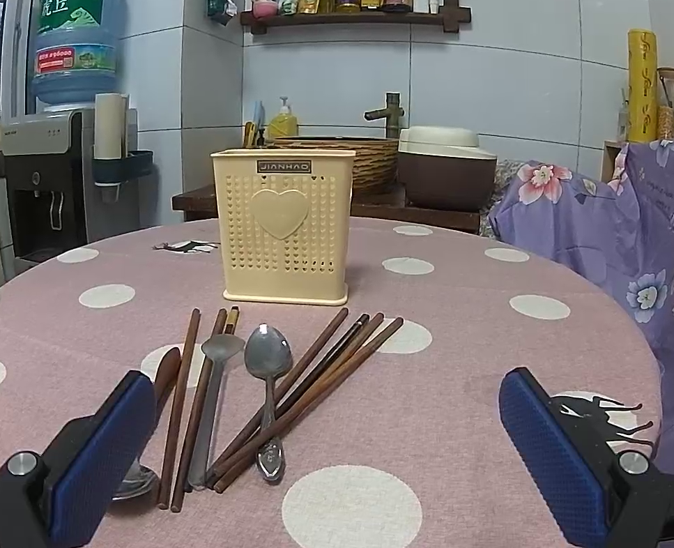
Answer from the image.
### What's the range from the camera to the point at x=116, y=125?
905 millimetres

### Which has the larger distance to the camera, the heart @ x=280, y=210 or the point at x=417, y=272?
The point at x=417, y=272

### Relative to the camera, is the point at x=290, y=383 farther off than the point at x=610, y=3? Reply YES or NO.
NO

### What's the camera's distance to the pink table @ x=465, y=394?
296 millimetres

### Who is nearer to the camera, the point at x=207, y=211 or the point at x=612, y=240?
The point at x=612, y=240

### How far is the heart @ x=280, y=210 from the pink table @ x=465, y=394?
242 millimetres

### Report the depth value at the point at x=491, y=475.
218 millimetres

